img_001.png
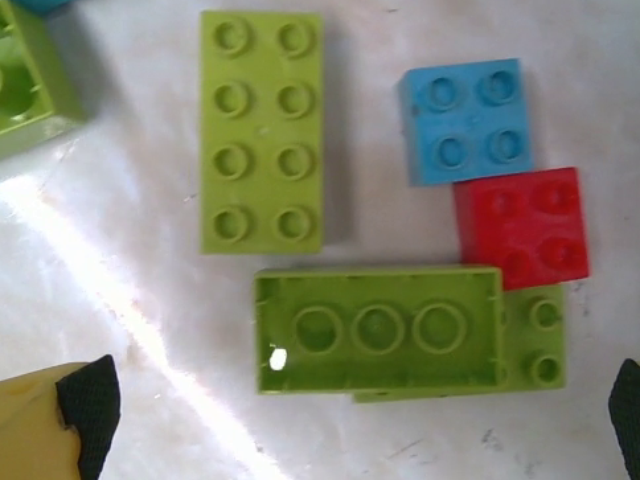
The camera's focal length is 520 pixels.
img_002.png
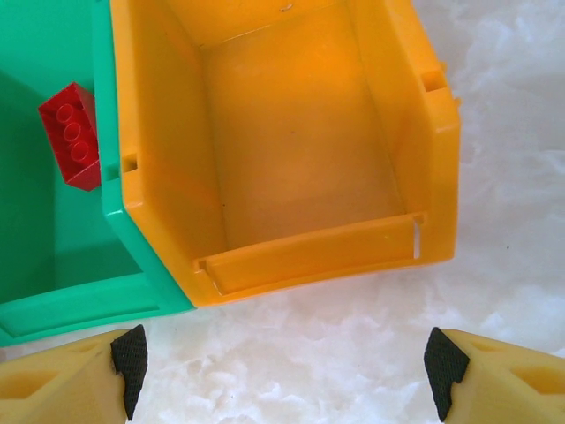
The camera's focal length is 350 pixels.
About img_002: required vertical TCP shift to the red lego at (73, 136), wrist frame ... 2.2 cm up
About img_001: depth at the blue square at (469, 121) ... 14.2 cm
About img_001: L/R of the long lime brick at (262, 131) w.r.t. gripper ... left
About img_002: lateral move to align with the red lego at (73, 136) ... 13.5 cm to the left
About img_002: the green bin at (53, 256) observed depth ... 22.7 cm
